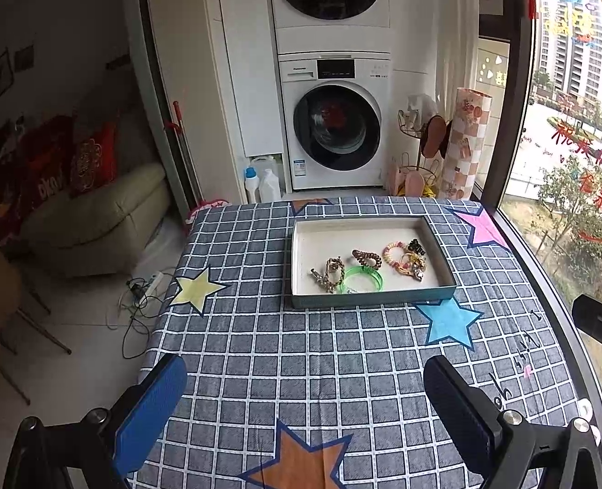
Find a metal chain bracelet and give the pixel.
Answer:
(328,275)

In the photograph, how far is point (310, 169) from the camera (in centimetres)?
170.6

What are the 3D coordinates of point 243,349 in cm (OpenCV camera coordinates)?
(-9.3, 16.6, 42.6)

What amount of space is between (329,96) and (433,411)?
1.436 m

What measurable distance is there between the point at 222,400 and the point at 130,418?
34.6cm

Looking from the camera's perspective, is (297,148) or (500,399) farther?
(297,148)

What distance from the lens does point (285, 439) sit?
0.312 metres

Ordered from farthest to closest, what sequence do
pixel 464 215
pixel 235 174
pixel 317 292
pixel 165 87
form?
1. pixel 235 174
2. pixel 165 87
3. pixel 464 215
4. pixel 317 292

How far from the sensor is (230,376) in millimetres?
389

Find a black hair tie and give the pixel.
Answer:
[417, 247]

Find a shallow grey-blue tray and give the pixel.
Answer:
[296,259]

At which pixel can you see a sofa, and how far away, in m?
[94, 218], 1.032 m

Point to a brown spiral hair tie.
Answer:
(366, 258)

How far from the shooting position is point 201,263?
58.8cm

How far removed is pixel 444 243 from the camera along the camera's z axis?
57.3cm

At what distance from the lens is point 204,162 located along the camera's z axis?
4.301 ft

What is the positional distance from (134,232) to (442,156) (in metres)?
1.615

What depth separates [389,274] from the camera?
51.6 cm

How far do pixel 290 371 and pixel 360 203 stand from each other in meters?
0.460

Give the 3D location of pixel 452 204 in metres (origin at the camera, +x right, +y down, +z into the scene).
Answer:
(0.408, -0.117, 0.686)

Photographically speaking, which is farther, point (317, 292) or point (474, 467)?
point (317, 292)

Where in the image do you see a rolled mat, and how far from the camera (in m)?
[468,144], 1.062 m

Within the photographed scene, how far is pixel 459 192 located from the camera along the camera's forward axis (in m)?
1.229
